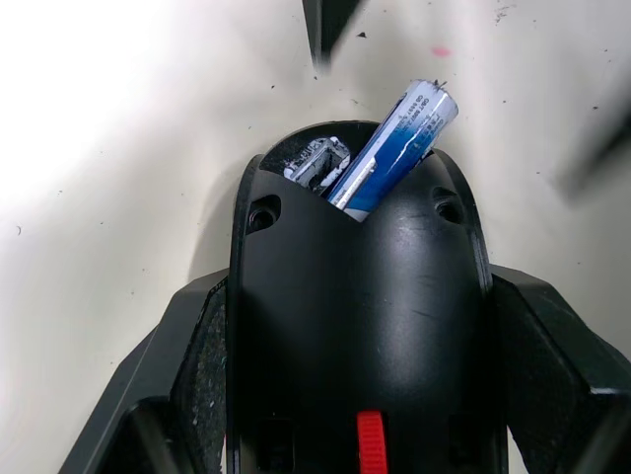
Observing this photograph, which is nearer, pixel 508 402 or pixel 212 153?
pixel 508 402

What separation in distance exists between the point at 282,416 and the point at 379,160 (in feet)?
0.206

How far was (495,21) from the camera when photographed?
156mm

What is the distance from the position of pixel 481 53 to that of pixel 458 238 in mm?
100

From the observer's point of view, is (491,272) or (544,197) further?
(544,197)

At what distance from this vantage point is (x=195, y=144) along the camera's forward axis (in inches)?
5.14

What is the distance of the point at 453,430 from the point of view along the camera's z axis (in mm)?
74

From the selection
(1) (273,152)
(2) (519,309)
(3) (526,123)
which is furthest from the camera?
(3) (526,123)

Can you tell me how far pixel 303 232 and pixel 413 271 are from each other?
1.02 inches

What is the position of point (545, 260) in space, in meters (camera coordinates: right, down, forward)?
(0.071, 0.008, 0.121)

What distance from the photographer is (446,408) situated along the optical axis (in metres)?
0.074

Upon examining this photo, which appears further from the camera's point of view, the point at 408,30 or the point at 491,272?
the point at 408,30

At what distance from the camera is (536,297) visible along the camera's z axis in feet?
0.238

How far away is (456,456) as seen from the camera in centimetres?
7.3

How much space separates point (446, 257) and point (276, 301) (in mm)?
39

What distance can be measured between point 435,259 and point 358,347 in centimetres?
2.6

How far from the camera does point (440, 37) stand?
154mm

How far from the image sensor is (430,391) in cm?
7.5

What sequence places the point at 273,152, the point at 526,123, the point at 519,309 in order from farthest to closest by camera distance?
the point at 526,123 → the point at 273,152 → the point at 519,309

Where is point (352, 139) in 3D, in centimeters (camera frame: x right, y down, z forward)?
(0.9, -2.4, 9.8)

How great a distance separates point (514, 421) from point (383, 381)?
0.086 feet

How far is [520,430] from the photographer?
72 millimetres

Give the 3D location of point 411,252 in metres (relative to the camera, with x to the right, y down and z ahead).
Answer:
(0.021, 0.004, 0.086)
